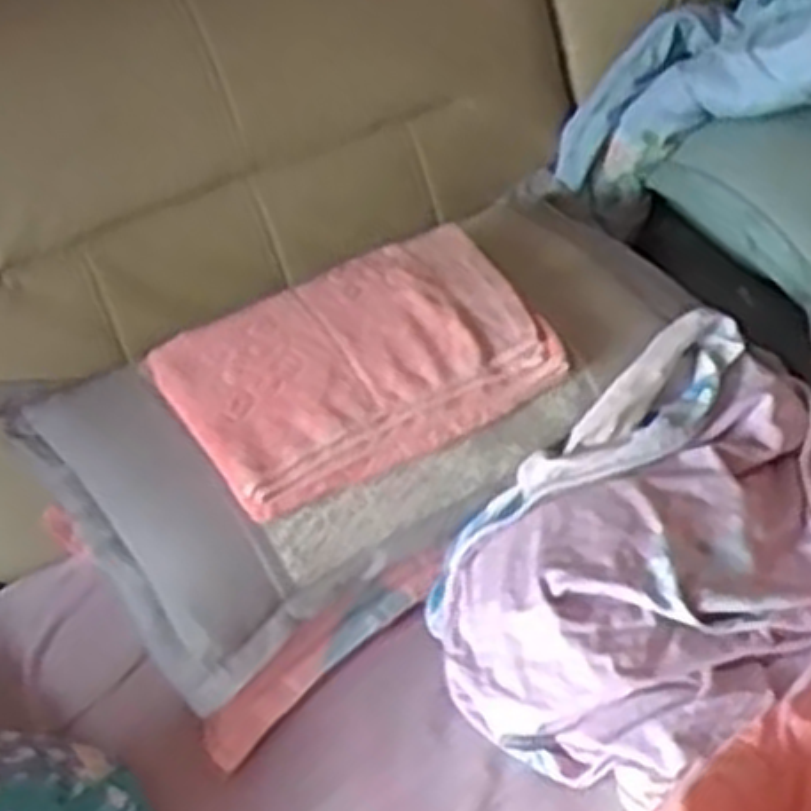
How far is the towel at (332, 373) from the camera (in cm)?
142.1
